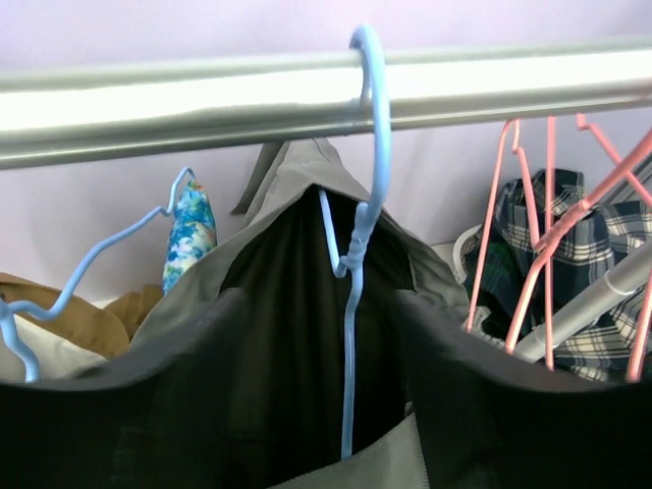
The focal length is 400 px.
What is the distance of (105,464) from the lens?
0.055m

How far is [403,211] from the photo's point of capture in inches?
24.18

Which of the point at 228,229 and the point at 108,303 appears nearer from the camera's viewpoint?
the point at 228,229

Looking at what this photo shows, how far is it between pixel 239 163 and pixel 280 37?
0.149 meters

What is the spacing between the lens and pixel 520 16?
401 millimetres

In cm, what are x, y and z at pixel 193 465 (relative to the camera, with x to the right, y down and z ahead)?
(-2.8, 4.5, 8.2)

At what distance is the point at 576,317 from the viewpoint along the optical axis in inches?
12.48

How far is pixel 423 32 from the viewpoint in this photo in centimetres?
38.6

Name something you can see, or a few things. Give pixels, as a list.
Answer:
- blue hanger (381, 124)

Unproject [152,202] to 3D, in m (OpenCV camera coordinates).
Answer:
(-0.207, -0.054, 0.467)

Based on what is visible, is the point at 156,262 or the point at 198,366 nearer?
the point at 198,366

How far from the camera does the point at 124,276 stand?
22.74 inches

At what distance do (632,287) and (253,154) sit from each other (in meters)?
0.369

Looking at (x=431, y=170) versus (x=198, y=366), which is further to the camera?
(x=431, y=170)

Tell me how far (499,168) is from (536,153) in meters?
0.067

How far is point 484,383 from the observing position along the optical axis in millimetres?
65

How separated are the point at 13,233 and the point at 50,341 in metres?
0.228

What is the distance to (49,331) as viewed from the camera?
0.306 metres
